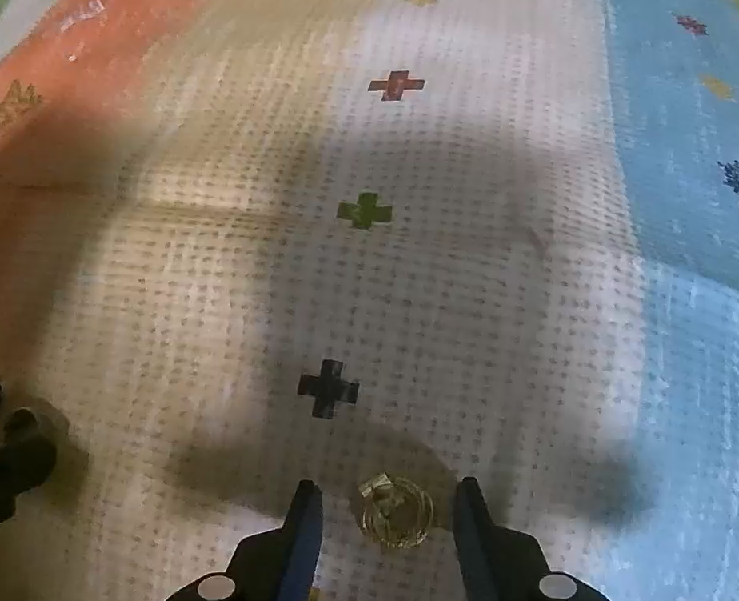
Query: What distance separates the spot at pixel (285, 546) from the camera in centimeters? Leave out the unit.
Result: 8.5
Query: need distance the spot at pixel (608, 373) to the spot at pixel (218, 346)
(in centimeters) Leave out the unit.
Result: 10.8
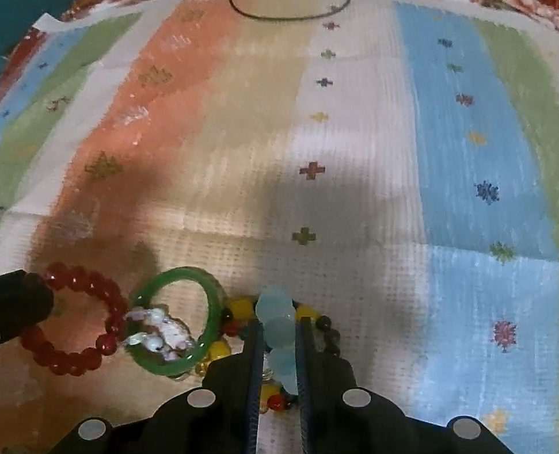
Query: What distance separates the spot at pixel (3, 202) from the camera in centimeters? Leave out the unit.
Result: 29.2
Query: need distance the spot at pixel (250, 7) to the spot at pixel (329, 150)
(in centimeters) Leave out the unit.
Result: 29.2
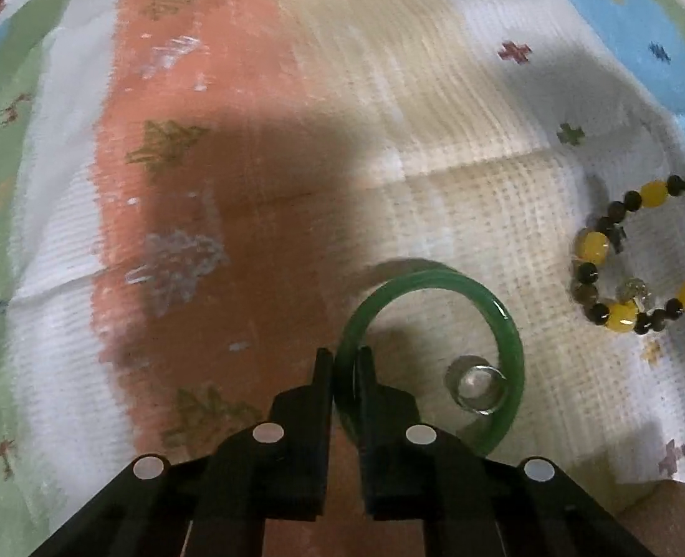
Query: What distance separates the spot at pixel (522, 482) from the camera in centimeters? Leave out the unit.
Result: 6.2
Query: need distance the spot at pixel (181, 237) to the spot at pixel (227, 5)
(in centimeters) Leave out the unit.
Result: 15.6
